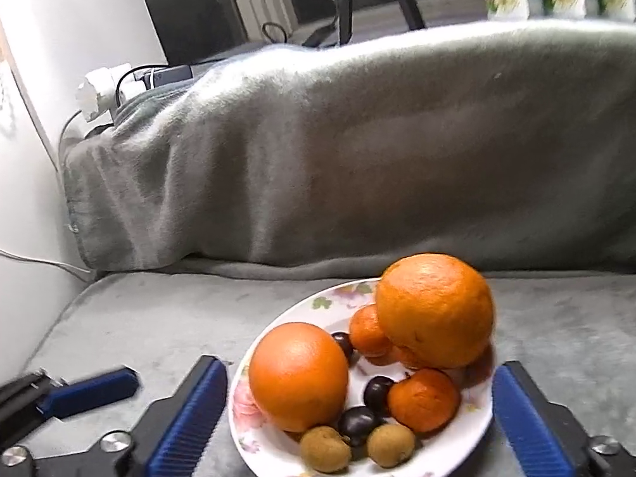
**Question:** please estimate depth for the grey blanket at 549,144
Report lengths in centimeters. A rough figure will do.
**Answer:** ~24 centimeters.

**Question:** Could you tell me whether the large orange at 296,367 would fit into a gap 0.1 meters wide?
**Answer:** Yes.

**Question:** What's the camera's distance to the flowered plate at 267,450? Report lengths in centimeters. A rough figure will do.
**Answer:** ~22 centimeters.

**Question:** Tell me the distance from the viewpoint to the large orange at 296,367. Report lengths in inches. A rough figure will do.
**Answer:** ~9 inches.

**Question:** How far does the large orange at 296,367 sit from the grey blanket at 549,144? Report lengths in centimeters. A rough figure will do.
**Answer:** ~22 centimeters.

